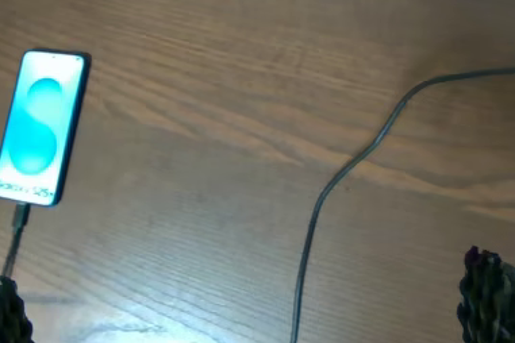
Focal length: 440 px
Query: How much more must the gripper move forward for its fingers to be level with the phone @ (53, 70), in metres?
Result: around 0.37 meters
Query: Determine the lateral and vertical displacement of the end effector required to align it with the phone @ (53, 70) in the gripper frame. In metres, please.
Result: left: 0.18 meters, then down: 0.04 meters
